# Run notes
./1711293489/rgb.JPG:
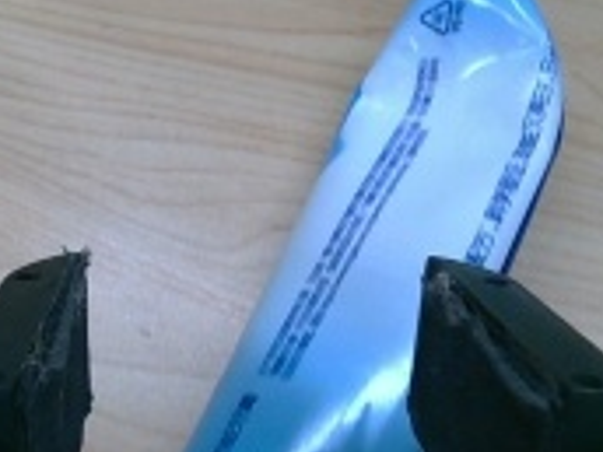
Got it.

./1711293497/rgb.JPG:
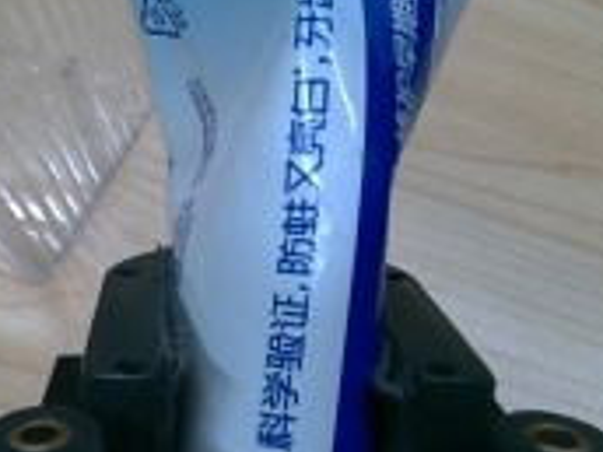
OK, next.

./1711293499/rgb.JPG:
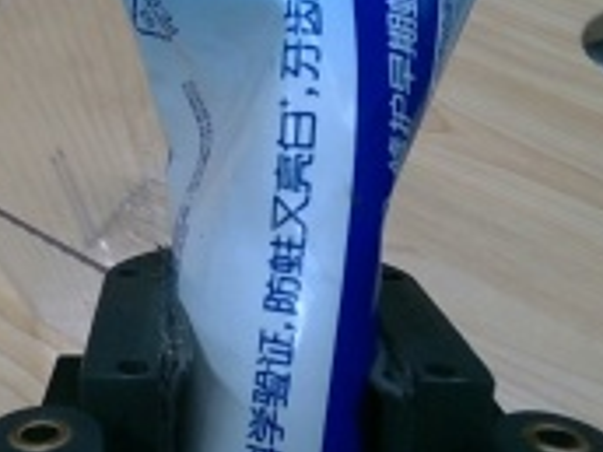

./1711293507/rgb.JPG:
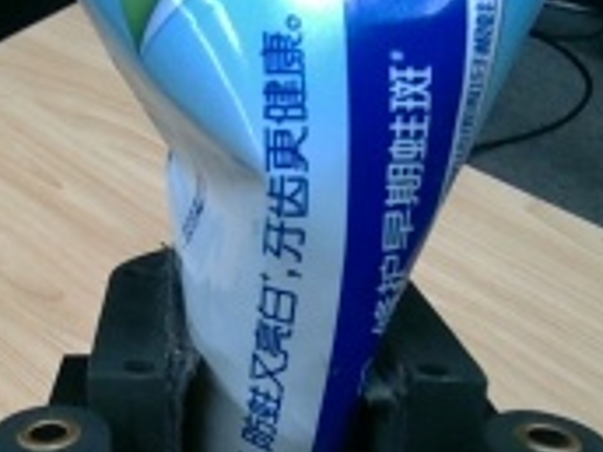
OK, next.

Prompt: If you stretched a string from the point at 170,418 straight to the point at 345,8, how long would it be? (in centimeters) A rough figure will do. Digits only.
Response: 4

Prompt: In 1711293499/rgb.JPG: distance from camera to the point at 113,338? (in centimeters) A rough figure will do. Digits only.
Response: 8

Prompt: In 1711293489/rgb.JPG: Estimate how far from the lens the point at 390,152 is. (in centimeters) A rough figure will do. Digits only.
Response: 16

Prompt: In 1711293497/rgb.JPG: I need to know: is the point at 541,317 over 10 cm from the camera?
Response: yes

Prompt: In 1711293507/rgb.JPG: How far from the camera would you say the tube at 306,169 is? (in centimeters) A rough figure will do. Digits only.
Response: 7

